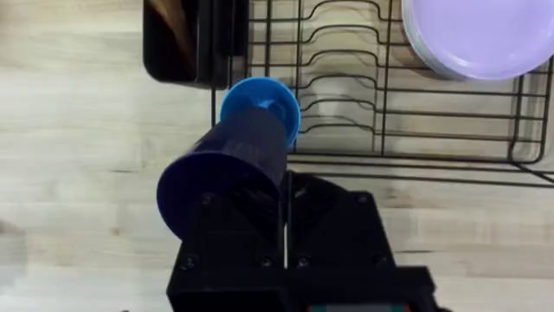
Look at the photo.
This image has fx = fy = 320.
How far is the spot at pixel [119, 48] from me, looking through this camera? 41.9 centimeters
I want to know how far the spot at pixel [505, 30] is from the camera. 34.2 centimeters
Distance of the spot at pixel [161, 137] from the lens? 42.6 centimeters
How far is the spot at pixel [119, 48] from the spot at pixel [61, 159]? 17.3 centimeters
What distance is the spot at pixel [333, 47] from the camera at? 40.5 centimeters
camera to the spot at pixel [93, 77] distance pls 42.4 centimeters
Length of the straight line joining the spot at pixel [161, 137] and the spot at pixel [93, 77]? 12.1 centimeters
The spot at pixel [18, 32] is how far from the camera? 42.3 centimeters
